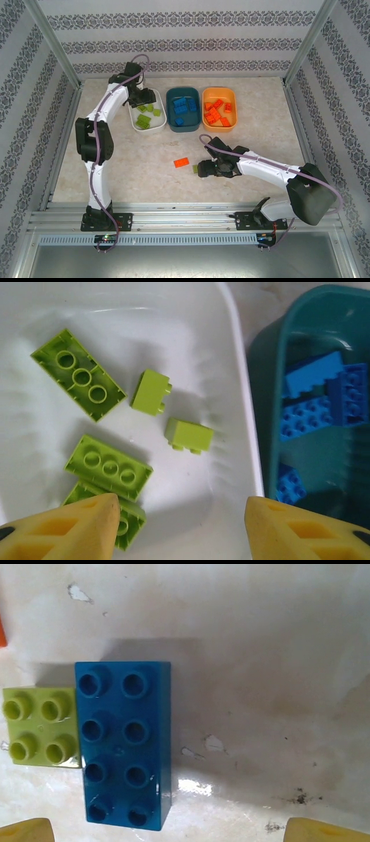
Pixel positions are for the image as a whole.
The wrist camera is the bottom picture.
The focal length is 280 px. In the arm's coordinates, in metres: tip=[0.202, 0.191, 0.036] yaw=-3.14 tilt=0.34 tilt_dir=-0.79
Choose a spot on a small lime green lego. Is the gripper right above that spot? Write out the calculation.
Small lime green lego: at (42, 727)
Spot straight below the gripper: (184, 794)
Error right in the image ≈ -0.052 m
Error up in the image ≈ 0.032 m
Image right, in the arm's axes = (cos(yaw), sin(yaw)) = (cos(-3.14), sin(-3.14)) = (-1.000, -0.002)
Image up, in the arm's axes = (-sin(yaw), cos(yaw)) = (0.002, -1.000)
Move = error right × image right + error up × image up = -0.052 × (-1.000, -0.002) + 0.032 × (0.002, -1.000) = (0.052, -0.032) m
Target = tip + move = (0.202, 0.191) + (0.052, -0.032) = (0.254, 0.159) m
Length of the move = √(0.052² + (-0.032)²) = 0.061 m
Lined up (within 0.02 m)? 0.061 ≥ 0.02, so no
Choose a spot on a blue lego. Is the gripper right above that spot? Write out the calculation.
Blue lego: at (126, 741)
Spot straight below the gripper: (184, 794)
Error right in the image ≈ -0.017 m
Error up in the image ≈ 0.028 m
Image right, in the arm's axes = (cos(yaw), sin(yaw)) = (cos(-3.14), sin(-3.14)) = (-1.000, -0.002)
Image up, in the arm's axes = (-sin(yaw), cos(yaw)) = (0.002, -1.000)
Move = error right × image right + error up × image up = -0.017 × (-1.000, -0.002) + 0.028 × (0.002, -1.000) = (0.017, -0.028) m
Target = tip + move = (0.202, 0.191) + (0.017, -0.028) = (0.219, 0.163) m
Length of the move = √(0.017² + (-0.028)²) = 0.033 m
Lined up (within 0.02 m)? 0.033 ≥ 0.02, so no
